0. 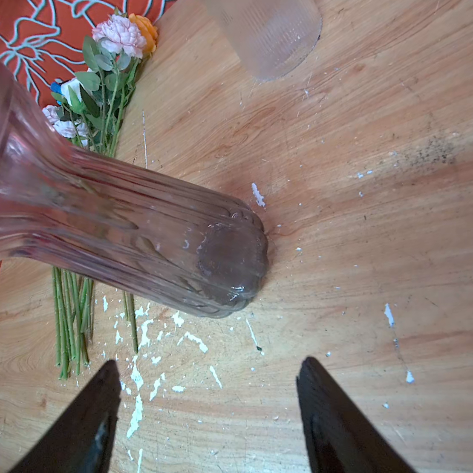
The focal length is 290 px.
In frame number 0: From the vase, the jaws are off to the right as seen in the photo.
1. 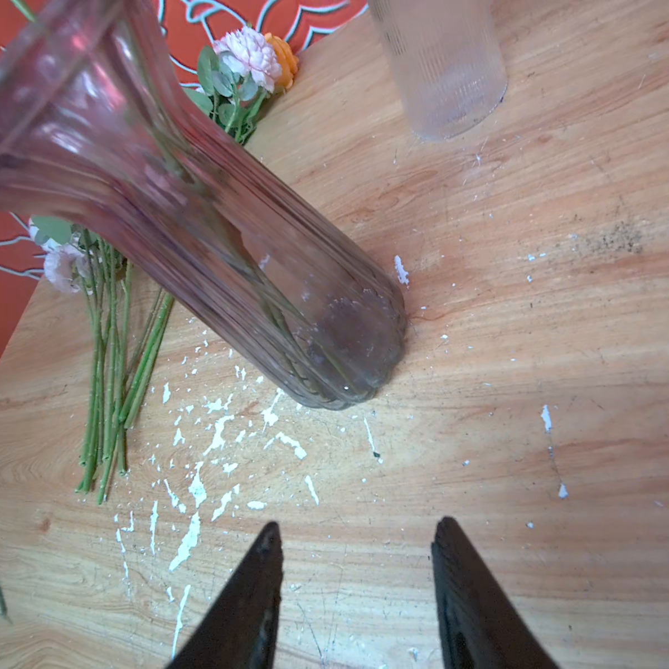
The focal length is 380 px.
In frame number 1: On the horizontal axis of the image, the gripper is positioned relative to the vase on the right.
